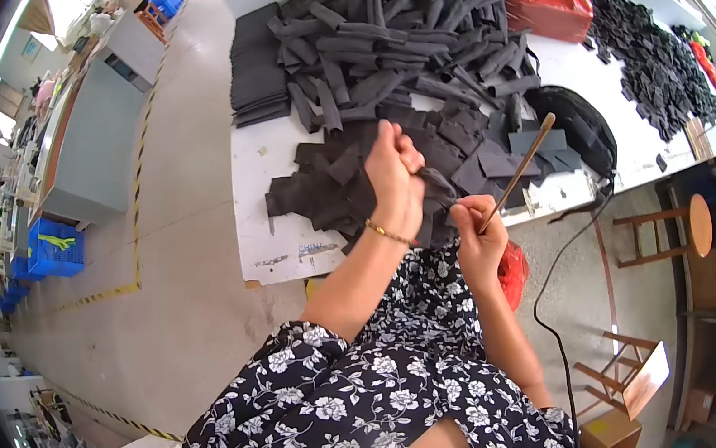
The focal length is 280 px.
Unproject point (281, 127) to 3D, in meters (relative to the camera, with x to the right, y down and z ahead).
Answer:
(-0.182, -0.227, 0.614)

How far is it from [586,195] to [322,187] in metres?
0.596

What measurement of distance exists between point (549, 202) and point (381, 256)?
0.424 metres

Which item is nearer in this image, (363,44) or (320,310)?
(320,310)

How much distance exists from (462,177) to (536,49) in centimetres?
53.8

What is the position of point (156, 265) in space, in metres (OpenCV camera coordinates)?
(-1.381, 0.272, 1.524)

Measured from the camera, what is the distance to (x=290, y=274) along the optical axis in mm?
549

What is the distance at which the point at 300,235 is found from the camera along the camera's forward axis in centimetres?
56.8

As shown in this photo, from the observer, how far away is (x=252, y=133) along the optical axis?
0.631 m

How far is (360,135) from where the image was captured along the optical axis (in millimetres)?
546

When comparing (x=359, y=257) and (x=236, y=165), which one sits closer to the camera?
(x=359, y=257)

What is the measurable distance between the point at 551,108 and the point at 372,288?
562mm

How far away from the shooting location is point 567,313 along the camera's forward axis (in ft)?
3.685

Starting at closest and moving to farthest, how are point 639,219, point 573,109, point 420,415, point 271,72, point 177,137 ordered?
point 420,415, point 573,109, point 271,72, point 639,219, point 177,137

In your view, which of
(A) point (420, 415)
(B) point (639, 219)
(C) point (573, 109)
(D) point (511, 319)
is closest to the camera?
(A) point (420, 415)

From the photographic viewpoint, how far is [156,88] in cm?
186.6

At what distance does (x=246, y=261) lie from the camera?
22.66 inches

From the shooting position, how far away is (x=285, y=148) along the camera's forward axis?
595mm

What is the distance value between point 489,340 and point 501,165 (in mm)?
332

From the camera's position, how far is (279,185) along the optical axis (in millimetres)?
578

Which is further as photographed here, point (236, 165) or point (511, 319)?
point (236, 165)

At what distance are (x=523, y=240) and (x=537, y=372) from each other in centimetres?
107.3

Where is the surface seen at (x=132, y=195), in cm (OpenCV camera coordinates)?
(-188.5, -23.9, 174.5)
